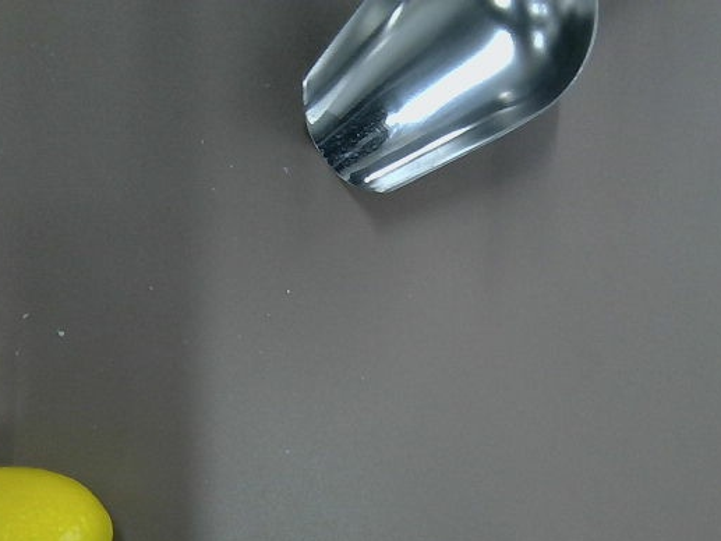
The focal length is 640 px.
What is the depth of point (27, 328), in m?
0.333
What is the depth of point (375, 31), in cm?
30.6
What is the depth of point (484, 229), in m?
0.346
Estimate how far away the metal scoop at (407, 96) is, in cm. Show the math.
Real size ≈ 12.4 cm
Edges: (303, 96), (559, 96)
Size in the image = 559 − 303 = 256 px
Depth = focal length × real size / size in the image = 640 × 12.4 / 256 = 31.0 cm
